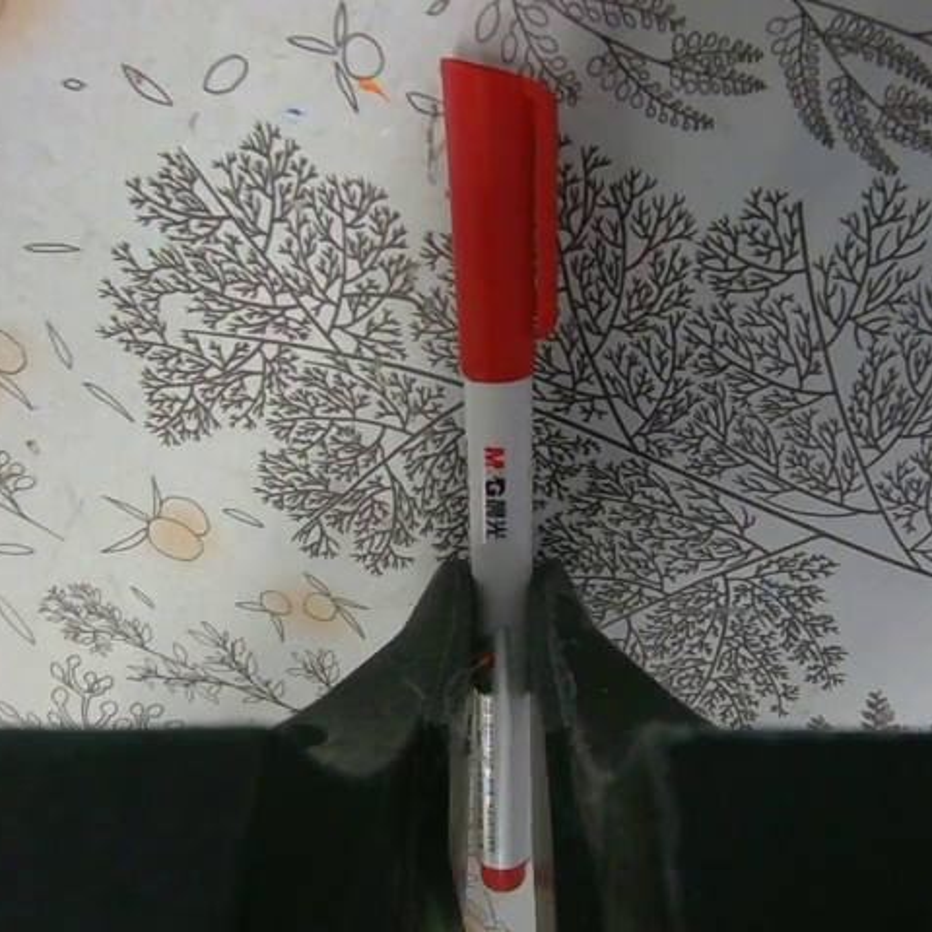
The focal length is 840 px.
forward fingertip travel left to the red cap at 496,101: 0.02 meters
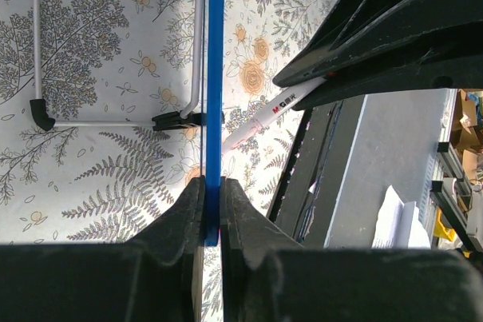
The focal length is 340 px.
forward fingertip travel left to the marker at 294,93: 0.06 meters
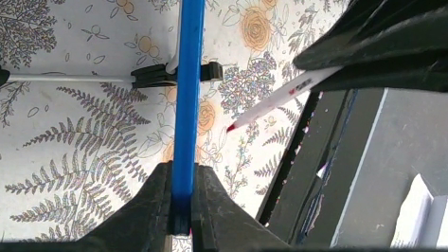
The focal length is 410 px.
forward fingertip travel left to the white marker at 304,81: 0.09 meters
